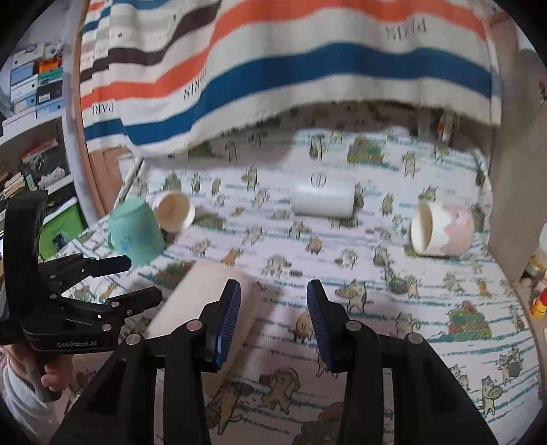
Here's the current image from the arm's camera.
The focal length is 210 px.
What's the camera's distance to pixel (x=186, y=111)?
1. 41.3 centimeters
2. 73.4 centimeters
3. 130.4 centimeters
1
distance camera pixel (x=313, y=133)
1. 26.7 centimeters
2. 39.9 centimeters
2
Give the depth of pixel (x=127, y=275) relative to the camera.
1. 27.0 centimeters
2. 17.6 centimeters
1
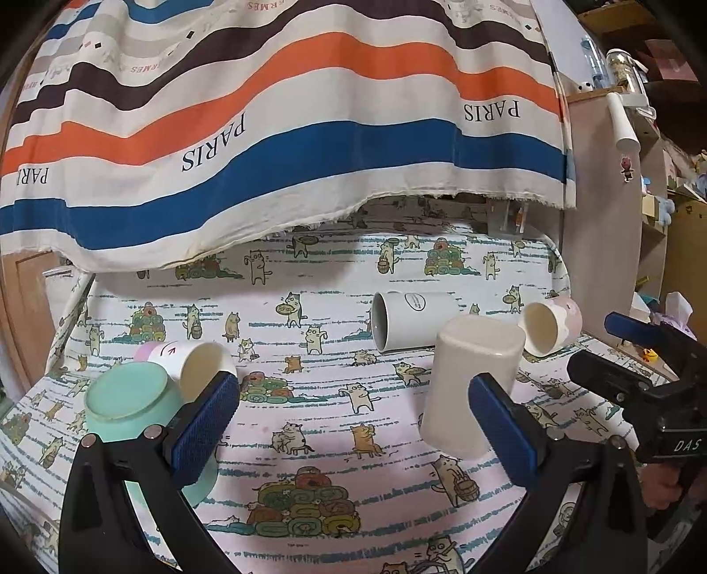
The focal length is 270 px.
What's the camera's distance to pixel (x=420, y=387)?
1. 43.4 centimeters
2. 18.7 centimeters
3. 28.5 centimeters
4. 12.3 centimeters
3
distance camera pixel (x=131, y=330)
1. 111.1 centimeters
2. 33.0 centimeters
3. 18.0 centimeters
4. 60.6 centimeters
2
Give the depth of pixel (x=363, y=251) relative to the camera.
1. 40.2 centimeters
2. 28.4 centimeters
1
